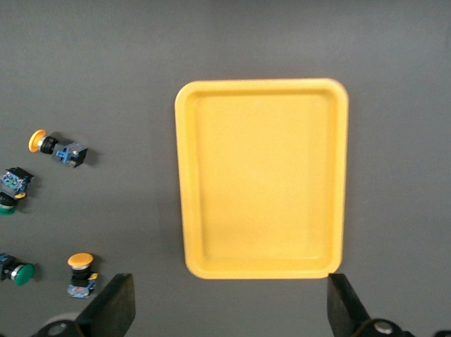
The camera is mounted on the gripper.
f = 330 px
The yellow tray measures 26.8 cm across.
